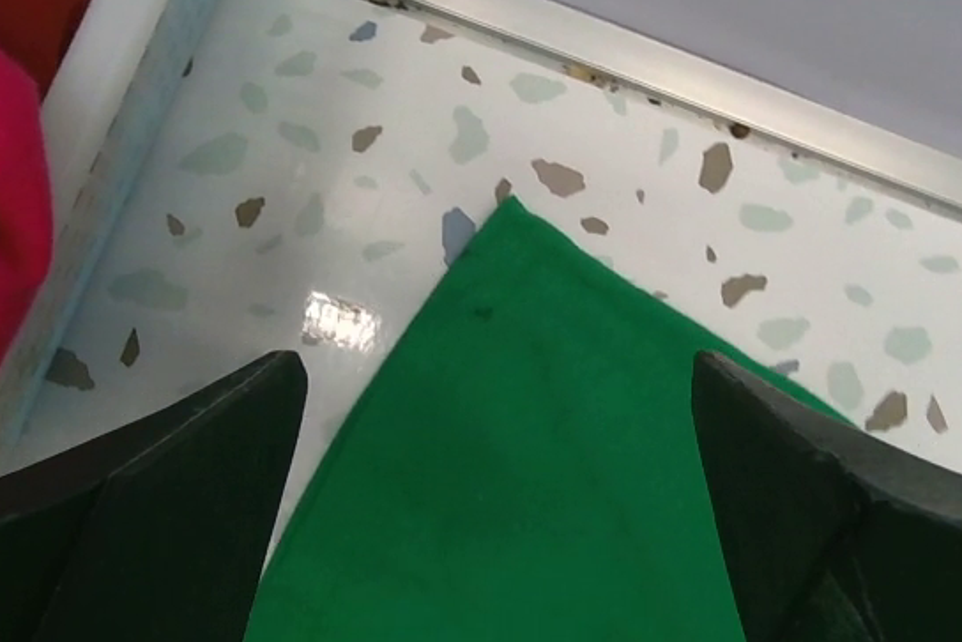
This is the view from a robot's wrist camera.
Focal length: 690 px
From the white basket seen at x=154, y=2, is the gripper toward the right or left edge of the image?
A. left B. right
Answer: B. right
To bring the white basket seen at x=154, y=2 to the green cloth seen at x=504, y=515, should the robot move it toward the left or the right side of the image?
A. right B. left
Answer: A. right
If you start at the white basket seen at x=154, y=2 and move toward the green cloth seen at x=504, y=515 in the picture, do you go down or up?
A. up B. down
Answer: B. down
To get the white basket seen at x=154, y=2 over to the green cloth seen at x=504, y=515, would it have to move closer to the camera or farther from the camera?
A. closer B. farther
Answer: B. farther
